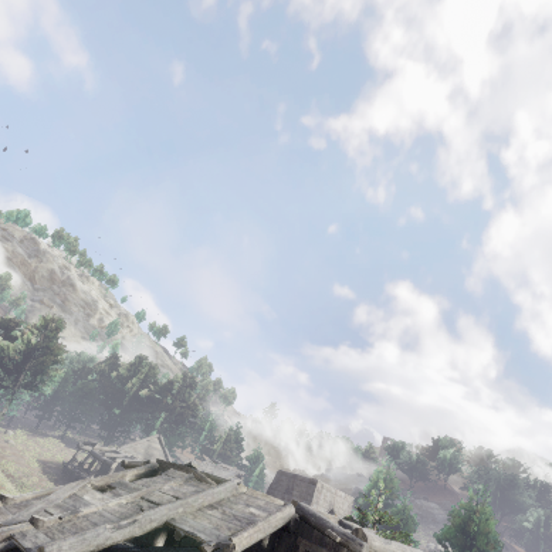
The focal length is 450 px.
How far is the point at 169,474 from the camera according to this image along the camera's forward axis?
52.0ft

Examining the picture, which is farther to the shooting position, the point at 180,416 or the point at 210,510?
the point at 180,416

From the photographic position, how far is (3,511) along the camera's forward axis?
12.7m

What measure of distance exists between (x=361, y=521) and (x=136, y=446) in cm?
3583

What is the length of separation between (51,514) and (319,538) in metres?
7.62

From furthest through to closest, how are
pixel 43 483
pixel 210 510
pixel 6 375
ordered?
pixel 6 375, pixel 43 483, pixel 210 510

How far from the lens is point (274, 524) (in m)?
11.7

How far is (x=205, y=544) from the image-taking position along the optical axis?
10627mm

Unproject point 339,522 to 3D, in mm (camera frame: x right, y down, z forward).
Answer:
(2072, 8074, 13792)

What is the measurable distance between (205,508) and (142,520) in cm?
199

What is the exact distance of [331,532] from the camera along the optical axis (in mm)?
11330

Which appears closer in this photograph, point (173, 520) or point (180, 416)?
point (173, 520)

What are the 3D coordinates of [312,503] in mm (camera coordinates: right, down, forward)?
(2797, 17289, 32256)

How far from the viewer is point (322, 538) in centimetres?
1170

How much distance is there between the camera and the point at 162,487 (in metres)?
14.4

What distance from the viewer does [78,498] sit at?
13732 mm

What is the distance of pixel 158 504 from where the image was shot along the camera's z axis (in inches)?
515

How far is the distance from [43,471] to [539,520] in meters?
78.3

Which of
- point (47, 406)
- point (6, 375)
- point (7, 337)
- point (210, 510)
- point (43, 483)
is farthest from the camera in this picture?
point (47, 406)

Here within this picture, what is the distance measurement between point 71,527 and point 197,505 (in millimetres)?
3394

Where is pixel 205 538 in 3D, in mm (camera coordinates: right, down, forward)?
(-1783, 6724, 10819)

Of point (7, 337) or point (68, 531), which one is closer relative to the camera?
point (68, 531)

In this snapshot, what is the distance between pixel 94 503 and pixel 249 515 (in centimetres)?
496
